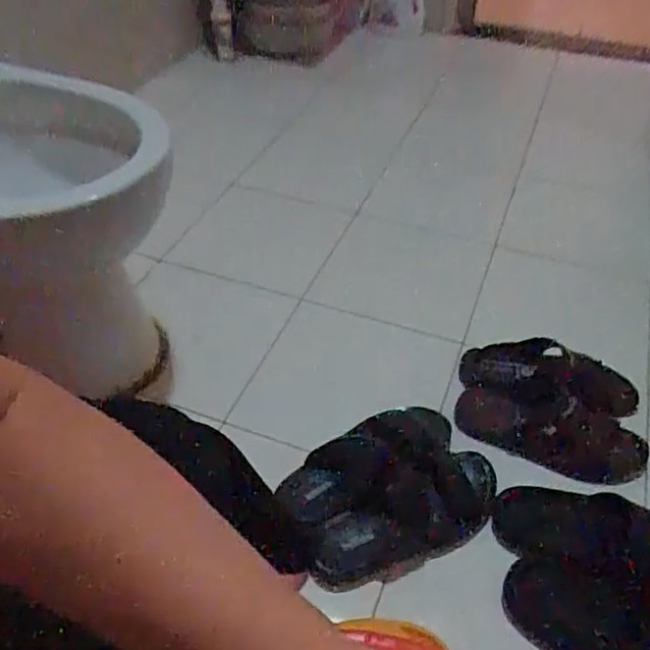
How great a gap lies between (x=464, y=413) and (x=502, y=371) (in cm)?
9.2

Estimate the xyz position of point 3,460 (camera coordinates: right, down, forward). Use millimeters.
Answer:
(-144, 61, 275)

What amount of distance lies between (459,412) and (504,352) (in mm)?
124

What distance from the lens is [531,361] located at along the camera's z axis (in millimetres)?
972

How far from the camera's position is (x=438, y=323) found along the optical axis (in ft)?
3.531

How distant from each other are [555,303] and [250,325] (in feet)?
2.005

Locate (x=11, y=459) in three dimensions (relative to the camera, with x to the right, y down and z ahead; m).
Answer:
(-0.142, 0.061, 0.278)

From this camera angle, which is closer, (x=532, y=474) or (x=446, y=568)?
(x=446, y=568)

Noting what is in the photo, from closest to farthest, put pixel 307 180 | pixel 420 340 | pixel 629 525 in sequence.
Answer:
pixel 307 180 → pixel 629 525 → pixel 420 340

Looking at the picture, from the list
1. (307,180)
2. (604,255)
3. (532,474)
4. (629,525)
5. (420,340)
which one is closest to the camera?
(307,180)

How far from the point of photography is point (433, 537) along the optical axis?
0.820 meters

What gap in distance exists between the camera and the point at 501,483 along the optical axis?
34.54 inches

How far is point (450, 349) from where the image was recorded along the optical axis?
1.029 metres

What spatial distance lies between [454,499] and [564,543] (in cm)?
14.9

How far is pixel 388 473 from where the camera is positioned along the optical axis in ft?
2.790

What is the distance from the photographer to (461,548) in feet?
2.626

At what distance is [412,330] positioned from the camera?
3.498 feet

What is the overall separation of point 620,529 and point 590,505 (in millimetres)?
44

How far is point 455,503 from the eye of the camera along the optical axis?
83.4 cm

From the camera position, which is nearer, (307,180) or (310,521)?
(307,180)

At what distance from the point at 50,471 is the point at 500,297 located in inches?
41.63

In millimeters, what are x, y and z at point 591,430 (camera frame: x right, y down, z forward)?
(402, 159, 920)

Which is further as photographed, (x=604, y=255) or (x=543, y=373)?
(x=604, y=255)
